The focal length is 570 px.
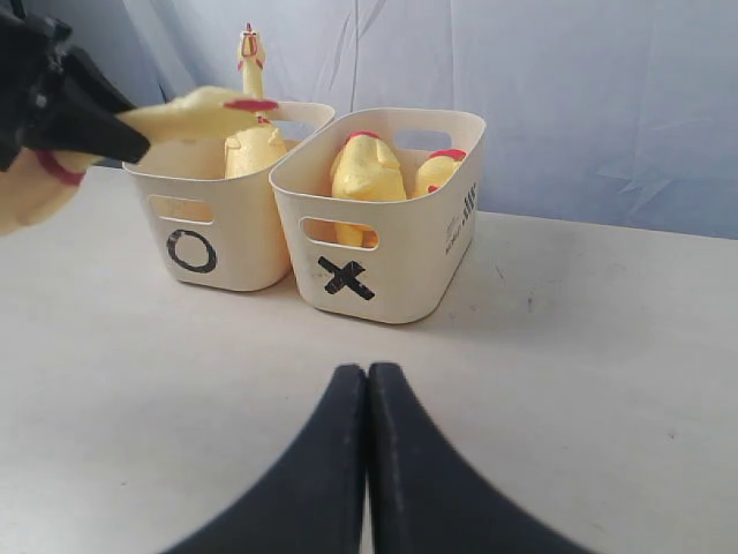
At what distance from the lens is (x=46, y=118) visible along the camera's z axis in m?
0.304

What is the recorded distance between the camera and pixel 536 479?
1.343ft

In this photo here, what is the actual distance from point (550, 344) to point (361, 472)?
474 millimetres

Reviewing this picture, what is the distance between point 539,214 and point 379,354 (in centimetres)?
43.6

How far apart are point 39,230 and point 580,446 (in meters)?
0.754

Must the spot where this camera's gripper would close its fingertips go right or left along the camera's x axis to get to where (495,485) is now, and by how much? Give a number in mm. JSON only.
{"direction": "right", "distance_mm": 92}

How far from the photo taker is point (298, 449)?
83mm

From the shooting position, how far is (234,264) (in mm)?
611

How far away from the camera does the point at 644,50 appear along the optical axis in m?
0.683

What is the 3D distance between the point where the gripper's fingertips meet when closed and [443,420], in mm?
362

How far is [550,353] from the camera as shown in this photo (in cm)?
51.7

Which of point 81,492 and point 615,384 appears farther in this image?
point 615,384

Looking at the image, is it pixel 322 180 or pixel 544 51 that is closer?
pixel 322 180

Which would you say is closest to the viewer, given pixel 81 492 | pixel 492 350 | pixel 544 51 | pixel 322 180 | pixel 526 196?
pixel 81 492

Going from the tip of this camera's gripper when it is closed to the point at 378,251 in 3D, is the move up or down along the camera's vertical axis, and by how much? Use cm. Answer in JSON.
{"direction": "up", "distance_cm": 3.3}

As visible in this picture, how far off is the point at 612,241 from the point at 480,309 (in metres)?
0.205

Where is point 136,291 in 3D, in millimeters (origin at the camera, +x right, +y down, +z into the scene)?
(-266, 45, 660)

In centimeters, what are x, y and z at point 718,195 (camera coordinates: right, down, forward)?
(45.2, -7.3, 73.7)

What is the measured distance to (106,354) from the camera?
0.568 metres

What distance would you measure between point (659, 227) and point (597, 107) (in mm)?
193

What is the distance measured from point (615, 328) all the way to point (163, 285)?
48.9cm

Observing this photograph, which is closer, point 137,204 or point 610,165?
point 610,165

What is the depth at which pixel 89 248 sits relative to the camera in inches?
29.74

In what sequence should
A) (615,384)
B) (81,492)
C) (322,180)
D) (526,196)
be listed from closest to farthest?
(81,492) < (615,384) < (322,180) < (526,196)

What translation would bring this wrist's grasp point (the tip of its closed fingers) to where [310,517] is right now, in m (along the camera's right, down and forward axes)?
(-0.006, -0.002, -0.055)

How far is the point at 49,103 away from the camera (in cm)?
30.3

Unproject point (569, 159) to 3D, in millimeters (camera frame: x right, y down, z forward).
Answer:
(281, -128, 794)
